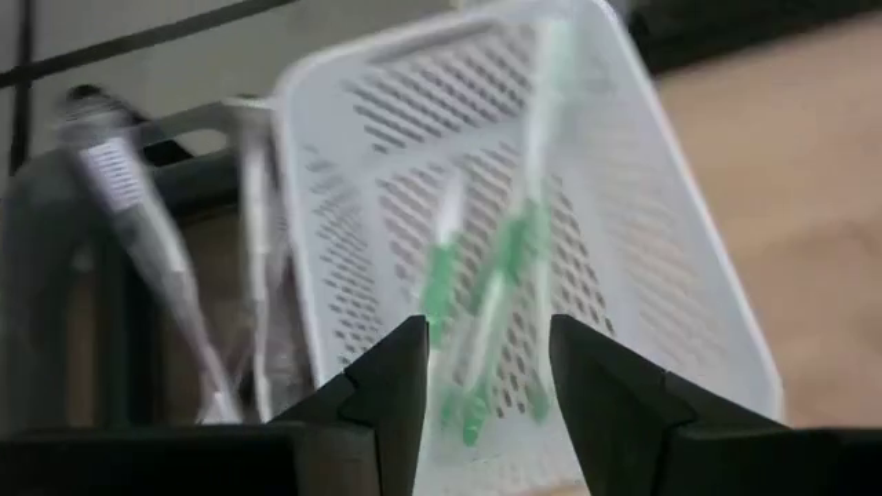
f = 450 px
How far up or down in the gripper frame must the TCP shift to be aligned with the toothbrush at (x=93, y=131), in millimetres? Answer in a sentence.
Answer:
In the wrist view, the vertical jog that puts the tool tip in line with the toothbrush at (x=93, y=131) is 39 millimetres up.
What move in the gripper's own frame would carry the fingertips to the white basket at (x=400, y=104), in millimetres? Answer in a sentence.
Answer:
The hand-frame displacement from the fingertips to the white basket at (x=400, y=104) is 33 millimetres to the left, 49 millimetres up and 145 millimetres forward.
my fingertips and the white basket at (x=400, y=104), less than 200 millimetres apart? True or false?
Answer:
true
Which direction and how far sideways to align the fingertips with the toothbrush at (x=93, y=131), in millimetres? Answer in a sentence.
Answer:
The left-right offset of the toothbrush at (x=93, y=131) with respect to the end effector is 164 millimetres to the left.
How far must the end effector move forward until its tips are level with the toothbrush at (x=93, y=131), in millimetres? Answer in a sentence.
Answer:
The forward offset of the toothbrush at (x=93, y=131) from the gripper's fingertips along the approach axis is 102 millimetres.
